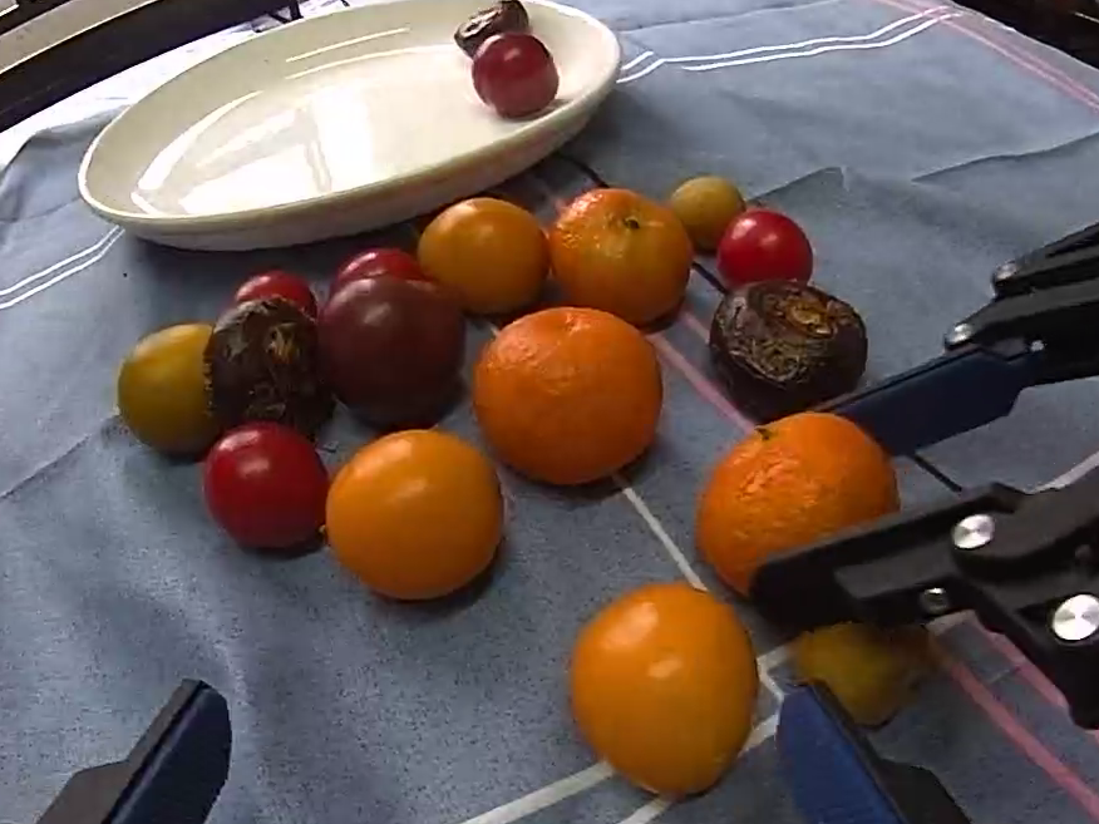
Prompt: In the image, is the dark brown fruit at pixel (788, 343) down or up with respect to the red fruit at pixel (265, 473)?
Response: up

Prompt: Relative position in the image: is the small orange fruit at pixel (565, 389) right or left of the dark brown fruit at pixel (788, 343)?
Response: left

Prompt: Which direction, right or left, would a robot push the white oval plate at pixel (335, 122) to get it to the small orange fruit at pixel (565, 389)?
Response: right

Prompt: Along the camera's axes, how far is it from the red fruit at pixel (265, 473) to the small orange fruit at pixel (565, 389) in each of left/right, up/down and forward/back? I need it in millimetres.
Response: right by 70 / up by 18 / back by 7

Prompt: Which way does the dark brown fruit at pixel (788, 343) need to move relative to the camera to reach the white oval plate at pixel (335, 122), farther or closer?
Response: farther

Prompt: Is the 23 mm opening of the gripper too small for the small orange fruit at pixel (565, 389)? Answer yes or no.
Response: yes

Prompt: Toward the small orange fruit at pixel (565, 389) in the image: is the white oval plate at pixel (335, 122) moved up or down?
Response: down

